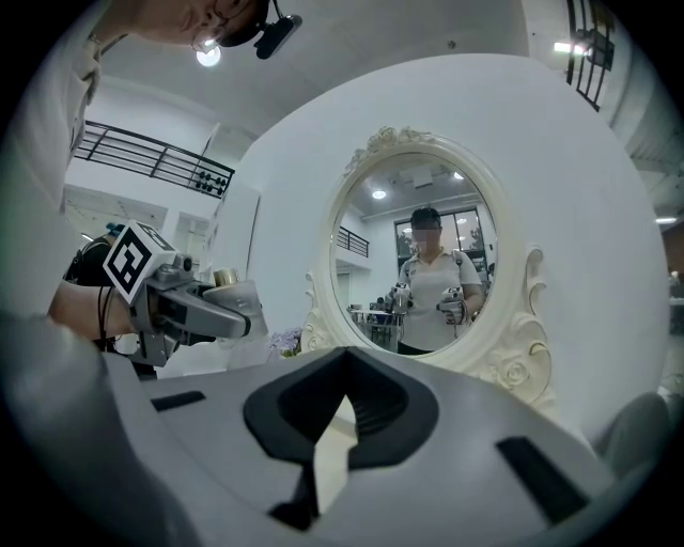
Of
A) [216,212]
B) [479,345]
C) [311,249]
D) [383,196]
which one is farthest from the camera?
[216,212]

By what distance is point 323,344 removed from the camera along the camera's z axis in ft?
1.510

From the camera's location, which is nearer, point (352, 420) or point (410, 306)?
point (352, 420)

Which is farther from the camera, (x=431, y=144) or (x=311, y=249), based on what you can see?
(x=311, y=249)

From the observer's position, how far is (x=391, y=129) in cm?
37.6

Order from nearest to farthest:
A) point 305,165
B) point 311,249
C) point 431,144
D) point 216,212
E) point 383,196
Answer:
point 431,144 → point 383,196 → point 311,249 → point 305,165 → point 216,212

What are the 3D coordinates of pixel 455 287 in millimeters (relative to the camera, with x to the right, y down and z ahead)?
(246, 35, 314)

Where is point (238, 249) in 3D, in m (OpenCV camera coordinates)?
(-0.734, -0.159, 1.008)

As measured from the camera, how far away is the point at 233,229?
982 mm

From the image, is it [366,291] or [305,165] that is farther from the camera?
[305,165]

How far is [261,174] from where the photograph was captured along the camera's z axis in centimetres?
126.2

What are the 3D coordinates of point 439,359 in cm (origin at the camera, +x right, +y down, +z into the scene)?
(19.3, 17.7, 27.6)

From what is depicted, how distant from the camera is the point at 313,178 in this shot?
0.662 metres

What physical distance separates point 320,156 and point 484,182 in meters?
0.680

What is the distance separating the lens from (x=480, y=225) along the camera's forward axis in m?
0.288

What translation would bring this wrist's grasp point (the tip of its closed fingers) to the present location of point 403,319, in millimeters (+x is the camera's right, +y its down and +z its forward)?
(153, 65, 270)

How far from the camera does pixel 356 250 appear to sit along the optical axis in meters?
0.488

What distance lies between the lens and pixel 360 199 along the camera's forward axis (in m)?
0.495

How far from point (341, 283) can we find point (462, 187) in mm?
423

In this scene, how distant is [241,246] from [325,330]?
3.076 feet

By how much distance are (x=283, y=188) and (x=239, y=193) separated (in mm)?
465

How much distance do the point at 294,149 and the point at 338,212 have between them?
770 millimetres

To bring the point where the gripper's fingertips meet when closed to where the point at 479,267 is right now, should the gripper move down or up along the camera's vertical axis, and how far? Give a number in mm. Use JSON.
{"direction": "up", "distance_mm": 63}

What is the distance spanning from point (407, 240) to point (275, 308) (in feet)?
2.083

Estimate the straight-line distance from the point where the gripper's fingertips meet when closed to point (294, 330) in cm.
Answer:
51.6

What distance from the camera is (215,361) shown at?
0.804 m

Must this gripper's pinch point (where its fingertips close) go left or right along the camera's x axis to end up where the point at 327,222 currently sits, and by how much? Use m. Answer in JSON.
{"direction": "left", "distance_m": 0.048}
